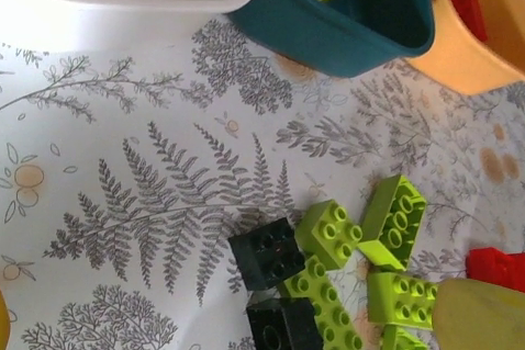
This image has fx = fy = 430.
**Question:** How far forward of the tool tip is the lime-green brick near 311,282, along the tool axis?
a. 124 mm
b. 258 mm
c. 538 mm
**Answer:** a

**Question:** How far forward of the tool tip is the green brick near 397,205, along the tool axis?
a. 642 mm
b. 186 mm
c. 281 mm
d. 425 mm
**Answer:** b

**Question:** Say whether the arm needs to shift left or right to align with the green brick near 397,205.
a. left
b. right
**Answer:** b

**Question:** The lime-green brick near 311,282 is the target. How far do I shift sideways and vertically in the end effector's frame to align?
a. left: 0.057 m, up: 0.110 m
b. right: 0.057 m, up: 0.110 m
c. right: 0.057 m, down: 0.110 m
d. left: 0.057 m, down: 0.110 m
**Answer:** c

